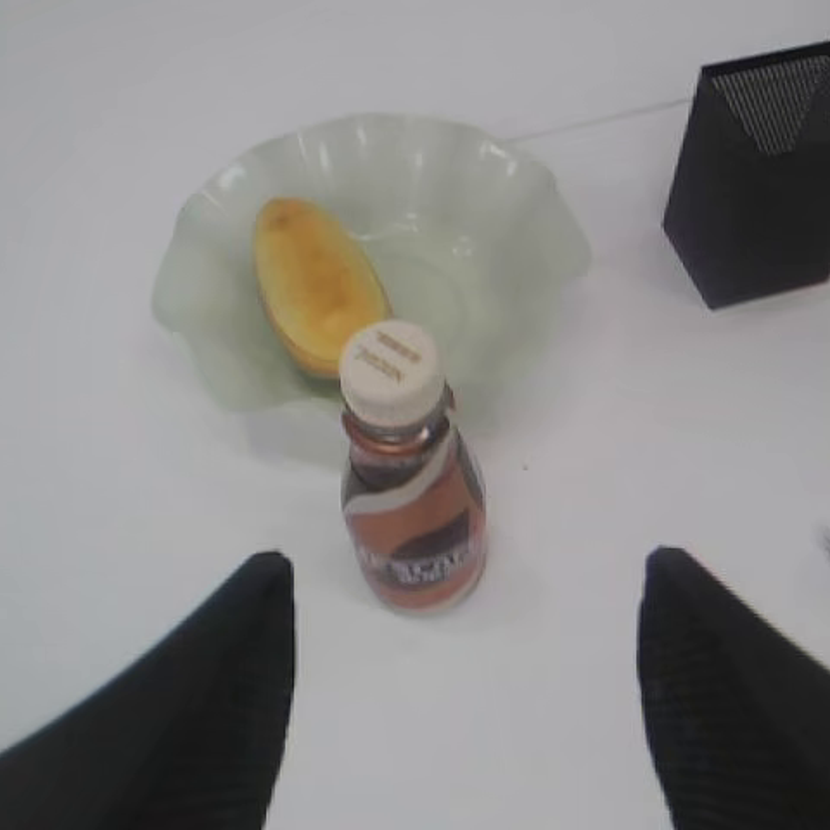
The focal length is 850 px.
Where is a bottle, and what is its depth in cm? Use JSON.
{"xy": [412, 488], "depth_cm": 29.4}
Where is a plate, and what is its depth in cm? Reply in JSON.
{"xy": [462, 223], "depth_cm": 49.8}
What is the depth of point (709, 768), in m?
0.092
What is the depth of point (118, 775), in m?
0.068
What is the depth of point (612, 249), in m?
0.499
